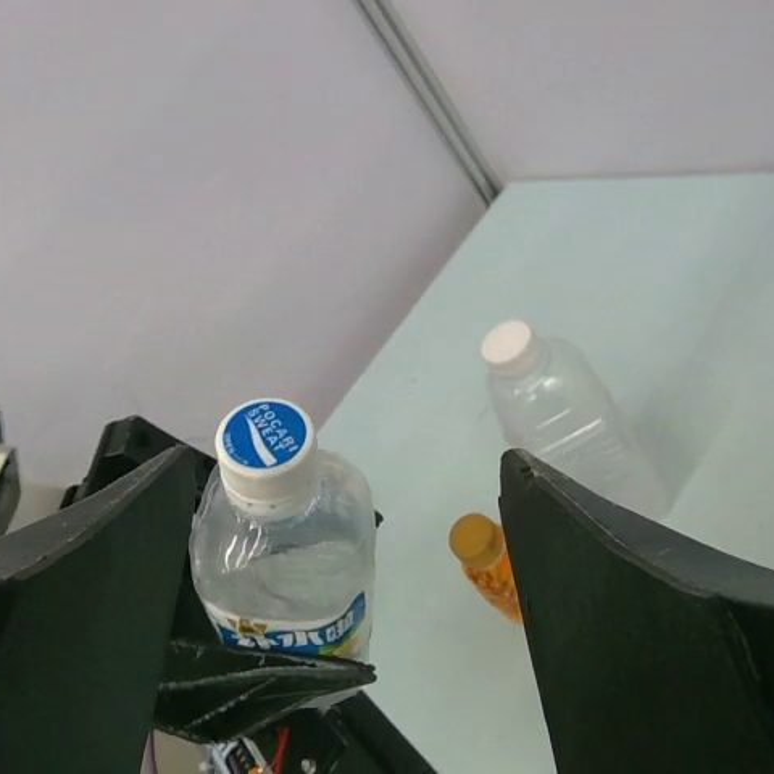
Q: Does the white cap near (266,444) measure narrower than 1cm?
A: no
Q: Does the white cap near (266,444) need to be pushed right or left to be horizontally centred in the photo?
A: right
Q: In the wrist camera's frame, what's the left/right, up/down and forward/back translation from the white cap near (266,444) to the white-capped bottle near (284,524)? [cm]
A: 0cm right, 3cm down, 1cm forward
